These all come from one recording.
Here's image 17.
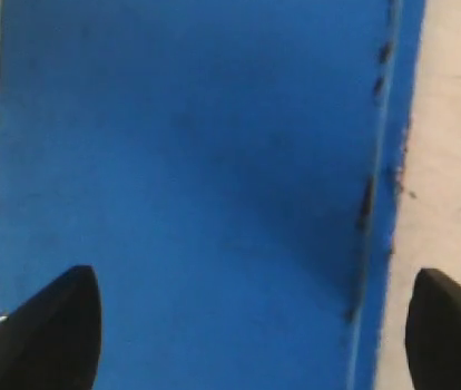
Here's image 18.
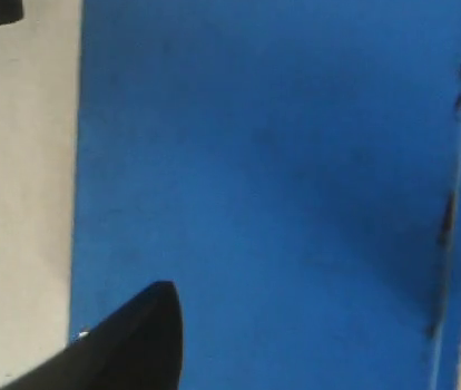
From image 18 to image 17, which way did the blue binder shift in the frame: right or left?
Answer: left
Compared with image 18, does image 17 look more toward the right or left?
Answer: right
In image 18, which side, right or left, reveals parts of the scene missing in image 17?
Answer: left
